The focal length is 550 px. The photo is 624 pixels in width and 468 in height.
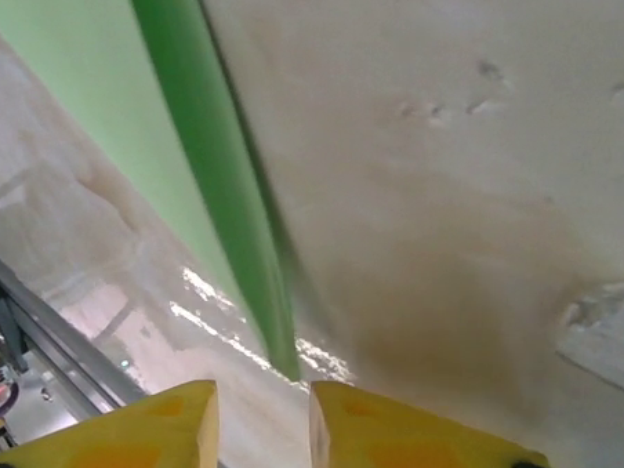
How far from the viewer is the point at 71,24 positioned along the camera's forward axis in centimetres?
9.8

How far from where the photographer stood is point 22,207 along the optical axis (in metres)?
0.19

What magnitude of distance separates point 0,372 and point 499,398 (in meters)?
0.39

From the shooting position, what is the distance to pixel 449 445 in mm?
72

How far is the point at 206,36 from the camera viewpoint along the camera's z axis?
74 mm

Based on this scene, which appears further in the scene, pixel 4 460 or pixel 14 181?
pixel 14 181

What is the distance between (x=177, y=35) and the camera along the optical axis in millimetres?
77

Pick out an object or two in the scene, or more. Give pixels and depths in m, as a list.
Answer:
- rail (28, 303): 0.258 m

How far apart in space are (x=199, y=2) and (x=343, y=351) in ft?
0.19

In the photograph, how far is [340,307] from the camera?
8.6 cm

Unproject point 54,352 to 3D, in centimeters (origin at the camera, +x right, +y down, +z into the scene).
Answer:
(-13.4, 6.2, 27.5)

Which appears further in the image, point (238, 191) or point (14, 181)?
point (14, 181)

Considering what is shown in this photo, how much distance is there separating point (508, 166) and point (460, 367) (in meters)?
0.03

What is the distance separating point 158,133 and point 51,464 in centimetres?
5.5

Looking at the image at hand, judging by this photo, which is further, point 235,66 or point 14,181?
point 14,181

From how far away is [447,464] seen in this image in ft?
0.22

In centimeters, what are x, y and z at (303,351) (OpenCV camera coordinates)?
(-0.2, 2.1, 10.0)

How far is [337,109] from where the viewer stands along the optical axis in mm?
67
